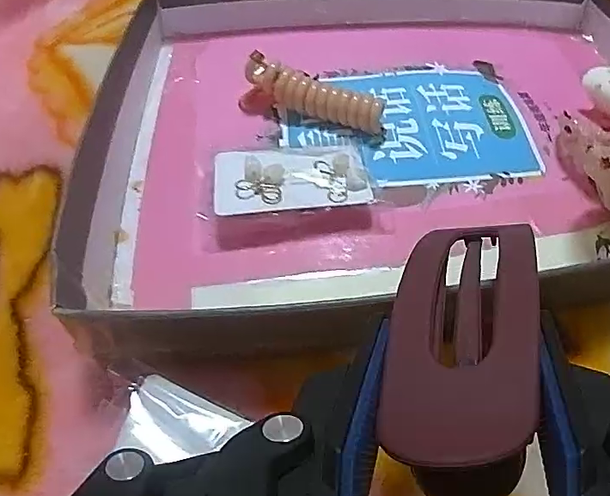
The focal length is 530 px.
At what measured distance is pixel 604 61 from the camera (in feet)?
0.983

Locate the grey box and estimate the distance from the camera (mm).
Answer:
(320, 317), 158 mm

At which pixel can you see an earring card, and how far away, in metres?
(294,182), 0.217 metres

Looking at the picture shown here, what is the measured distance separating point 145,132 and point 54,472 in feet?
0.551

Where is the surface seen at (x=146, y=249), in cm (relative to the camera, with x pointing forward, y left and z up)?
(21.6, 6.7, -0.2)

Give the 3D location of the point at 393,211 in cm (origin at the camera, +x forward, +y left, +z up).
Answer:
(22.2, -3.7, 1.6)

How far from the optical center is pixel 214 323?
0.516 ft

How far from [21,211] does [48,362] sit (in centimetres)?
8.5

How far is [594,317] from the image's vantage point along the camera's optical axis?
0.608 ft

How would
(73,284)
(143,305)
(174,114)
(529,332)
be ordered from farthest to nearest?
1. (174,114)
2. (143,305)
3. (73,284)
4. (529,332)

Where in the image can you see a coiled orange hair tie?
[310,94]

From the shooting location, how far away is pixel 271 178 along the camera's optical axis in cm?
21.7

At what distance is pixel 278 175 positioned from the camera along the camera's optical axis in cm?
21.8

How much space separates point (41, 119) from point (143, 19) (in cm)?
8.1

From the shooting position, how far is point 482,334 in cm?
11.3

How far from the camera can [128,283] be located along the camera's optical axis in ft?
0.676

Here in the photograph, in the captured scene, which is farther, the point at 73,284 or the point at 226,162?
the point at 226,162

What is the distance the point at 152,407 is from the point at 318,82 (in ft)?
0.543

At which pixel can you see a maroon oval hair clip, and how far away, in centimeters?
(461, 333), 11.2 centimeters

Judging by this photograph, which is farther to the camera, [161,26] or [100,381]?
[161,26]

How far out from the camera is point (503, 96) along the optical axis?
26.7cm
